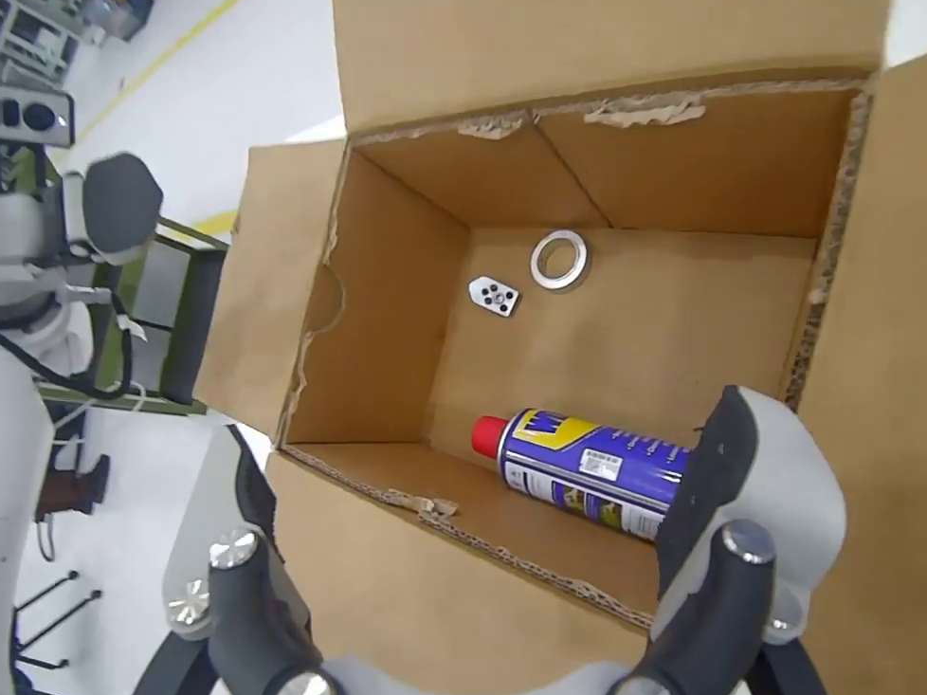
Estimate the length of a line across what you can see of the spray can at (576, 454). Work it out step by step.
Real size: about 6.1 cm
Endpoints: (559, 506), (588, 421)
Size in the image = sqrt((588 - 559)^2 + (506 - 421)^2) = 90 px
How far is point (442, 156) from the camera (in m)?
0.300
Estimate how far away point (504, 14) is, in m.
0.220
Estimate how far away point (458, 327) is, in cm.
43.7
